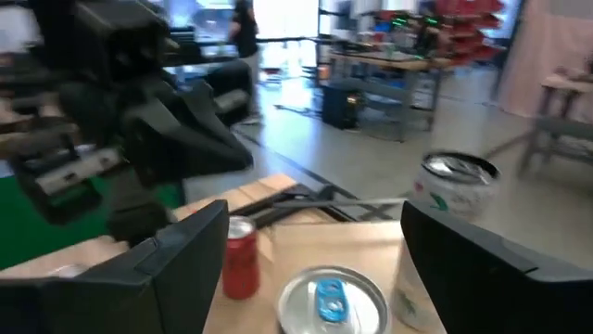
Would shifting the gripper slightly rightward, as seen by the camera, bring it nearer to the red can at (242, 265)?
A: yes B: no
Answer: B
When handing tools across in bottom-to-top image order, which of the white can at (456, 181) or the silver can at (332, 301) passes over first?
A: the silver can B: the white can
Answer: A
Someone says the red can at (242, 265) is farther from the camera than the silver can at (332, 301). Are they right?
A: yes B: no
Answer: A
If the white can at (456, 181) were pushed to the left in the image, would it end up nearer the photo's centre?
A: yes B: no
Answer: A
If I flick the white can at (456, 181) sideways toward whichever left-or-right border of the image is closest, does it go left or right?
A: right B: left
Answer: A
